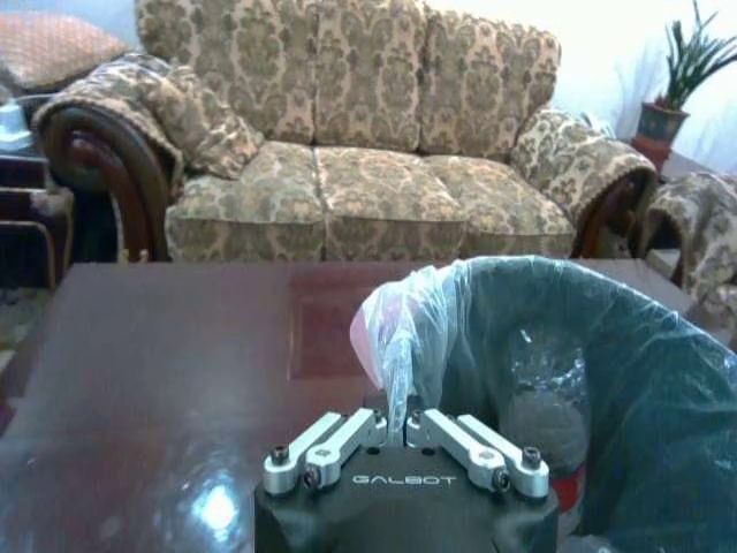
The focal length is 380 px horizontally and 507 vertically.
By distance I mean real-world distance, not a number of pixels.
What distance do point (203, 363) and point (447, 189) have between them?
3.972 feet

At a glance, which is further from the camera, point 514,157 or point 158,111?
point 514,157

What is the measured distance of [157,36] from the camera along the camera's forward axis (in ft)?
5.01

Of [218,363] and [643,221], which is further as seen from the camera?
[643,221]

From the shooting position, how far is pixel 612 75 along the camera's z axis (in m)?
2.40

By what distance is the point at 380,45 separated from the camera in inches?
68.72

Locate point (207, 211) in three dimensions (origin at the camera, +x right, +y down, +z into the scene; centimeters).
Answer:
(-55.5, -17.1, 124.9)

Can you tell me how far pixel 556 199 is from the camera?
1.68 m

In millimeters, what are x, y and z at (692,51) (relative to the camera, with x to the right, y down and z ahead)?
(1907, -1021, 2220)

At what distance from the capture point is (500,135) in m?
1.97

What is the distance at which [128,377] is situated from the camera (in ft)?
2.13

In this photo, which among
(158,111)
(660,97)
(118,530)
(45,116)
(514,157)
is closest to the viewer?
(118,530)

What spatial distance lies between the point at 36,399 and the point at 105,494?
0.21 m

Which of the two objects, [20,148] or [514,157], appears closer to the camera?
[20,148]

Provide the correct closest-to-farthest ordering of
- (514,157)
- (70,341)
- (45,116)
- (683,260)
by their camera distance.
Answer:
(70,341) → (45,116) → (683,260) → (514,157)

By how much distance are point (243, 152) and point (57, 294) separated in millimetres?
803

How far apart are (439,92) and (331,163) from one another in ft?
2.11

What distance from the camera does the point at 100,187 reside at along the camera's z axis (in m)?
1.18

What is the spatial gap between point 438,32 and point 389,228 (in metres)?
0.89

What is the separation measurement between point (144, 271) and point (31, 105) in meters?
0.84

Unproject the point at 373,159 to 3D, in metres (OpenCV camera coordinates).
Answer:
(0.001, -0.407, 1.693)

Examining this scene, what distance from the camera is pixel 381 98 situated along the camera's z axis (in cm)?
179.9

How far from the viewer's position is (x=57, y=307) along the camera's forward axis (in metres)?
0.75
